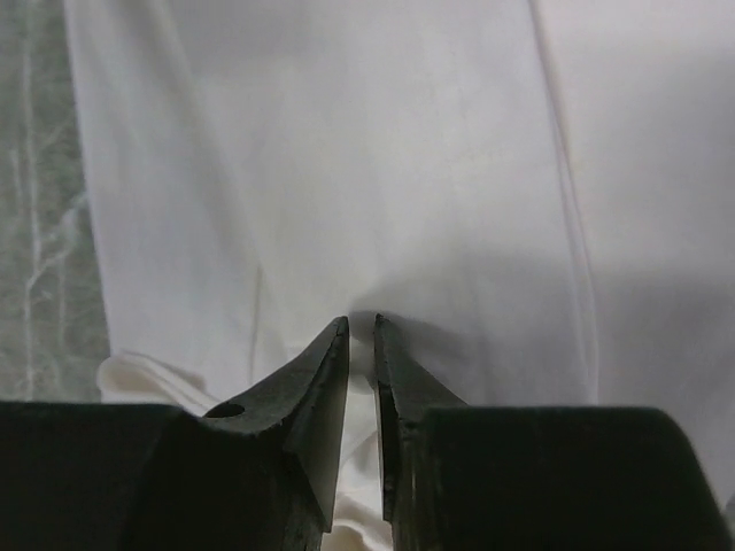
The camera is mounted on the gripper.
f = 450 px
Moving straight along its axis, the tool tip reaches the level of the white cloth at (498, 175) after 2 cm.
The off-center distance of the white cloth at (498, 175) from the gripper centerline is 4 cm right.
